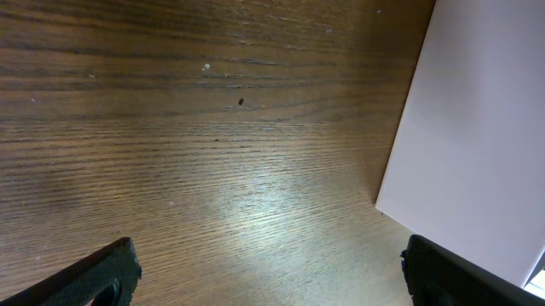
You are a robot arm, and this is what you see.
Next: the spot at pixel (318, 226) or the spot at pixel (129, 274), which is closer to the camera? spot at pixel (129, 274)
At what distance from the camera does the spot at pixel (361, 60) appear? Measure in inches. 6.0
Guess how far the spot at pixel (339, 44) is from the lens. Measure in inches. 5.5
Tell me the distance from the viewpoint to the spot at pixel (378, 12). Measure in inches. 5.7
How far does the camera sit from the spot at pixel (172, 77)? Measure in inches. 4.1
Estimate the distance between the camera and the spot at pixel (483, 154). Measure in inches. 5.9
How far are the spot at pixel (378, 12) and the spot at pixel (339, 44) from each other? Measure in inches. 1.2
